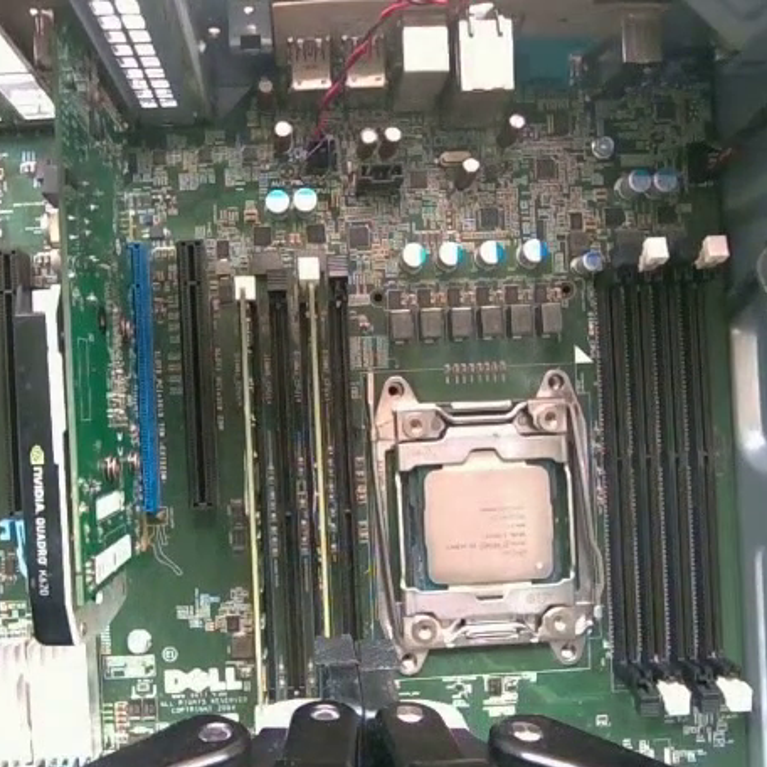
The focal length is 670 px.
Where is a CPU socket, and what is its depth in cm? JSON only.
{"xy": [491, 527], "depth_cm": 22.5}
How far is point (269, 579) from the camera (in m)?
0.228
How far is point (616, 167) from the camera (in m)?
0.233
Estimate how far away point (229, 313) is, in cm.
23.0
